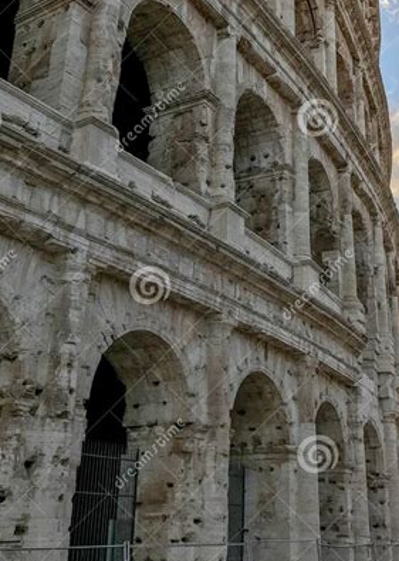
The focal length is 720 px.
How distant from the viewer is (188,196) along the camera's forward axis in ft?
39.1

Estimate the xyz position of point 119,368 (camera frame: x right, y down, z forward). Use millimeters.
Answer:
(-1206, 1329, 11254)

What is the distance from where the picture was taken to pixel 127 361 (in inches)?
440

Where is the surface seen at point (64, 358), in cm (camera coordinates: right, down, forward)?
(-160, 92, 881)

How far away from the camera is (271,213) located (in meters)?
15.3

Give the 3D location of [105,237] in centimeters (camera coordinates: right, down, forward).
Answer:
(-124, -57, 961)

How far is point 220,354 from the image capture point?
1156 centimetres

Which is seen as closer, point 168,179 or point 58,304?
point 58,304

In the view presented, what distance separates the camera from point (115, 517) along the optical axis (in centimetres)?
1211

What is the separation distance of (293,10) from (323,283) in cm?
692

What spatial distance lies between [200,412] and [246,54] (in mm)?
7478

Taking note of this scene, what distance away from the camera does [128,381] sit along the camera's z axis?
1133cm

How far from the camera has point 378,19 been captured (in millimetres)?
29595

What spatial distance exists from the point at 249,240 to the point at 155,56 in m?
3.84

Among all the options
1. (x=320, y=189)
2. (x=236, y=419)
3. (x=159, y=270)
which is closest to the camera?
(x=159, y=270)

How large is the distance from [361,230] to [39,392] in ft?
50.5

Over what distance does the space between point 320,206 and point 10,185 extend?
11637 mm

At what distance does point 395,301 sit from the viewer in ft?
84.7

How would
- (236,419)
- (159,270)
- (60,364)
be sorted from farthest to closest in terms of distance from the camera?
(236,419), (159,270), (60,364)

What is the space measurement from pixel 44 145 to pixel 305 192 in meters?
8.46

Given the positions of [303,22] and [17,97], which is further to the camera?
[303,22]

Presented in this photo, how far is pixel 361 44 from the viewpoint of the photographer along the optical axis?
24.8m

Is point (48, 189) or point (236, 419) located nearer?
point (48, 189)
